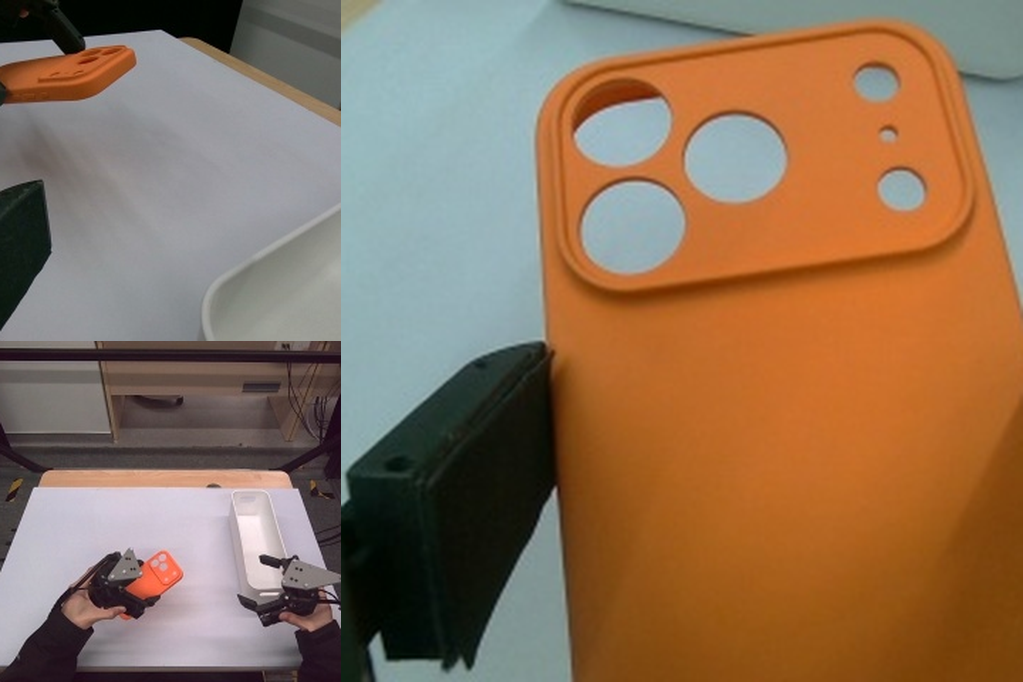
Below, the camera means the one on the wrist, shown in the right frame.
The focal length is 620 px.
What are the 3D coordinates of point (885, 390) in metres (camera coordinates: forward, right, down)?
(0.083, 0.028, 0.007)

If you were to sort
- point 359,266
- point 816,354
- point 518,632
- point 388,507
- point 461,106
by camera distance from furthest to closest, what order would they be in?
point 461,106 → point 359,266 → point 518,632 → point 816,354 → point 388,507

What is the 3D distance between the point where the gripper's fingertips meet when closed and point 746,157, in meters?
0.173

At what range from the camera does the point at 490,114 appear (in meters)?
0.309

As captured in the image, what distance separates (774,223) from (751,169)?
177 millimetres

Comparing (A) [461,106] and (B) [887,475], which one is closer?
(B) [887,475]

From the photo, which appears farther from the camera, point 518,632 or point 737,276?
point 518,632

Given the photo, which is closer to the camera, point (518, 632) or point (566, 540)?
point (566, 540)

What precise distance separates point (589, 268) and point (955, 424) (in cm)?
5.6

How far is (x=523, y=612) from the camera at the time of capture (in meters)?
0.185

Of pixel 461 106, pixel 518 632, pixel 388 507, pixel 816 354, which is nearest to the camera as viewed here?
pixel 388 507

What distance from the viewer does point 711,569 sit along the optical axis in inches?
3.18

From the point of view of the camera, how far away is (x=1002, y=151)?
0.778 ft

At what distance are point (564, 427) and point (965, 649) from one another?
6.0 centimetres

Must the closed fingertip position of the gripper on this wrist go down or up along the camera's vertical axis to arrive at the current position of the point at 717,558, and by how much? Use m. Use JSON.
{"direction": "down", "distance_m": 0.021}

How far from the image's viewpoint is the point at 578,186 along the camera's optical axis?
9.5cm

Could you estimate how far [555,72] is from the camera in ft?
1.041

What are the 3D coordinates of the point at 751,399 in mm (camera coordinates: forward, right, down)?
(85, 10, 8)

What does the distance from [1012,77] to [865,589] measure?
0.260 m

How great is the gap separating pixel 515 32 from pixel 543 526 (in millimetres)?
272

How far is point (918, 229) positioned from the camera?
87 millimetres

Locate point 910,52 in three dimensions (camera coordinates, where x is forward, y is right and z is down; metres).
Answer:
(0.095, 0.036, -0.046)

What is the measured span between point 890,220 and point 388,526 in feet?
0.242

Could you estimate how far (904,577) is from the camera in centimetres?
7.7

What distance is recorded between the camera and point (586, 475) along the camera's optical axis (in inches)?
3.37

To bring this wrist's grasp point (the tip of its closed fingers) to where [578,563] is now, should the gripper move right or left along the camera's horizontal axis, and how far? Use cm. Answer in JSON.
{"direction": "left", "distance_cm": 3.2}

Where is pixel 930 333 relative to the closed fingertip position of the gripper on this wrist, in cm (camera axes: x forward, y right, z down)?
(-2.8, 1.6, -0.9)
